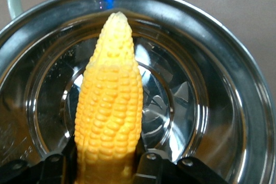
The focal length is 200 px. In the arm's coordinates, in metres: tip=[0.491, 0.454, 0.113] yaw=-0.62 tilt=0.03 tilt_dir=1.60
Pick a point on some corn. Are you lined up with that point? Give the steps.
Corn: pixel (110, 105)
Spot straight below the gripper: (108, 139)
Error right in the image ≈ 0.005 m
Error up in the image ≈ 0.040 m
Image right, in the arm's axes = (cos(yaw), sin(yaw)) = (cos(-0.62), sin(-0.62)) = (0.814, -0.581)
Image up, in the arm's axes = (-sin(yaw), cos(yaw)) = (0.581, 0.814)
Move = error right · image right + error up · image up = 0.005 · (0.814, -0.581) + 0.040 · (0.581, 0.814) = (0.027, 0.030) m
Target = tip + move = (0.491, 0.454) + (0.027, 0.030) = (0.518, 0.484) m
Distance to move = √(0.027² + 0.030²) = 0.040 m
Lined up (within 0.02 m)? 0.040 ≥ 0.02, so no
